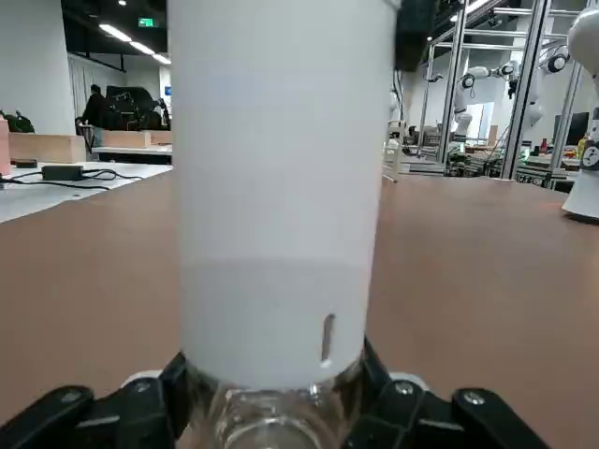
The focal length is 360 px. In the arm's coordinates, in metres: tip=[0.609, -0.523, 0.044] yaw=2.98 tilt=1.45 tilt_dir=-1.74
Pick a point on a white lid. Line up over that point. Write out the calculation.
White lid: pixel (280, 186)
Where the gripper would land: (279, 440)
Offset right in the image ≈ 0.001 m
Offset up in the image ≈ -0.049 m, ignoring height (the point only appears above the landing spot because of the viewpoint)
Image right, in the arm's axes = (cos(yaw), sin(yaw)) = (cos(2.98), sin(2.98)) = (-0.987, 0.161)
Image up, in the arm's axes = (-sin(yaw), cos(yaw)) = (-0.161, -0.987)
Move = offset right · image right + offset up · image up = 0.001 · (-0.987, 0.161) + (-0.049) · (-0.161, -0.987) = (0.007, 0.049) m
New position = tip + move = (0.609, -0.523) + (0.007, 0.049) = (0.616, -0.474) m
Distance to move = √(0.007² + 0.049²) = 0.049 m
Lined up before moving (within 0.02 m)? 0.049 ≥ 0.02, so no
